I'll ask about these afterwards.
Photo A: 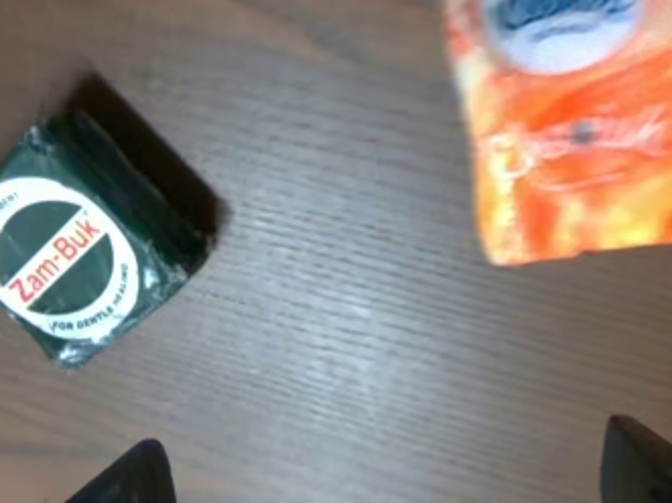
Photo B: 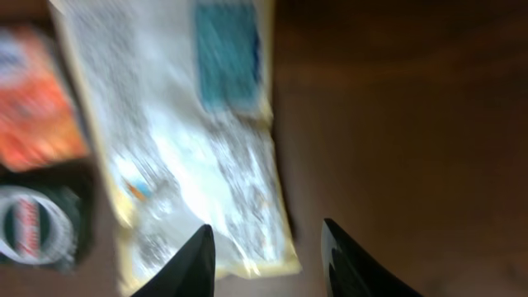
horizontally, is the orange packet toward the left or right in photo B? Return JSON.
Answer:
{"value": "left"}
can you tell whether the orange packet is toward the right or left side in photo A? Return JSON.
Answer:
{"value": "right"}
